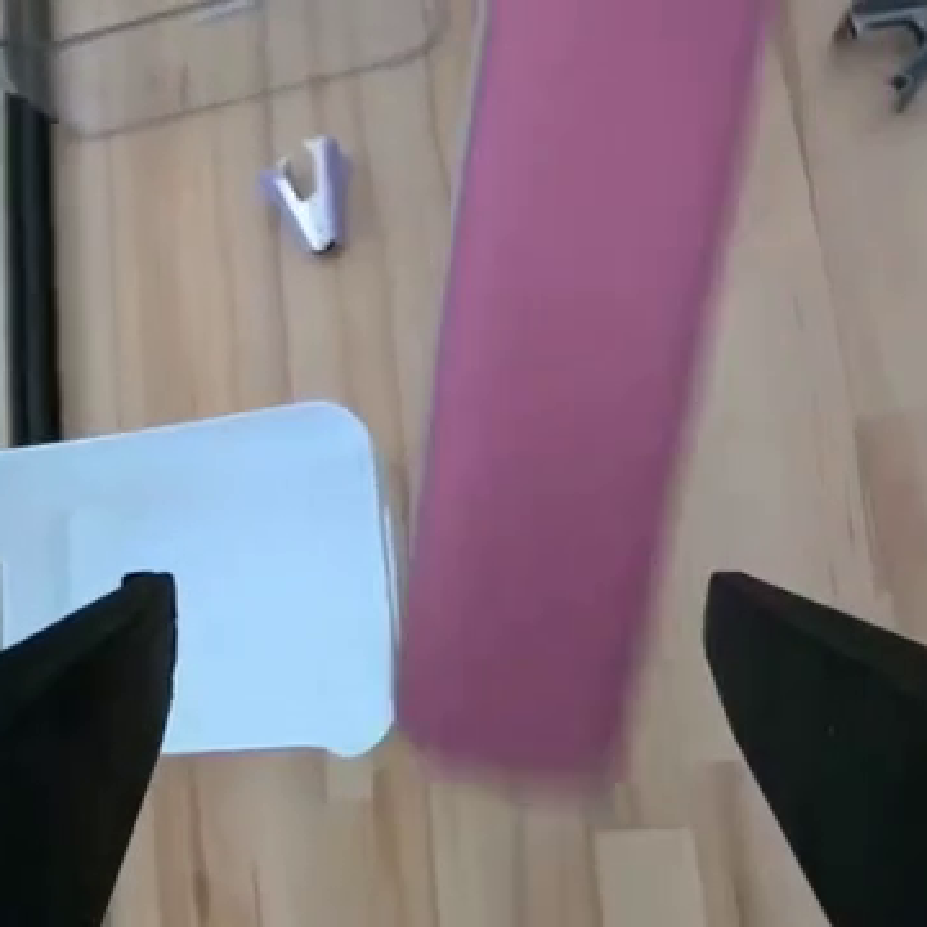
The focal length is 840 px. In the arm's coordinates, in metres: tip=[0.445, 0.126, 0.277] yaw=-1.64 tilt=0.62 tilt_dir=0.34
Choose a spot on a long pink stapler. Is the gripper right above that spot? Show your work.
Long pink stapler: pixel (616, 78)
Where the gripper would land: (452, 616)
Offset right in the image ≈ 0.025 m
Offset up in the image ≈ 0.059 m
Image right, in the arm's axes = (cos(yaw), sin(yaw)) = (cos(-1.64), sin(-1.64)) = (-0.069, -0.998)
Image up, in the arm's axes = (-sin(yaw), cos(yaw)) = (0.998, -0.069)
Move = offset right × image right + offset up × image up = 0.025 × (-0.069, -0.998) + 0.059 × (0.998, -0.069) = (0.057, -0.029) m
New position = tip + move = (0.445, 0.126) + (0.057, -0.029) = (0.502, 0.097) m
Length of the move = √(0.057² + (-0.029)²) = 0.064 m
Lined up (within 0.02 m)? 0.064 ≥ 0.02, so no
